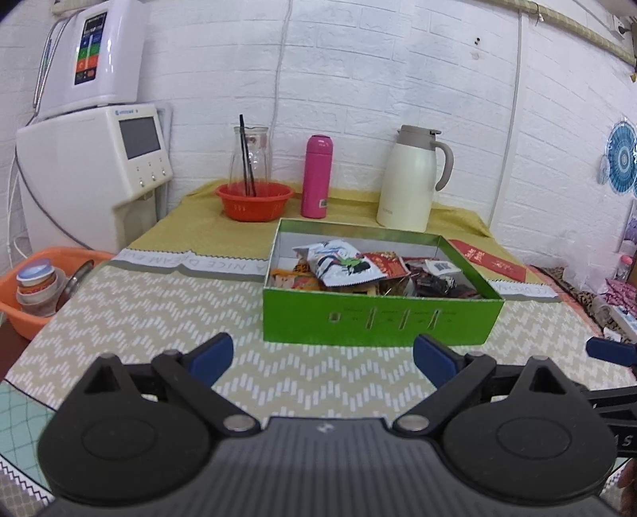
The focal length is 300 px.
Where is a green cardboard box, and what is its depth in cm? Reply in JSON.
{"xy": [378, 324], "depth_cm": 30.8}
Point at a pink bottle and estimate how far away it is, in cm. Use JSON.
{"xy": [317, 177], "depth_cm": 67.7}
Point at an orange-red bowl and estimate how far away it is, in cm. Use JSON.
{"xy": [255, 201], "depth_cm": 59.7}
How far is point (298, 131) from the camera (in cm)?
70.6
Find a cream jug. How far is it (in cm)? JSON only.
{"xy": [414, 179], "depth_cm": 65.5}
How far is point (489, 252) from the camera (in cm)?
66.5
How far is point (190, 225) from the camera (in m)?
0.582
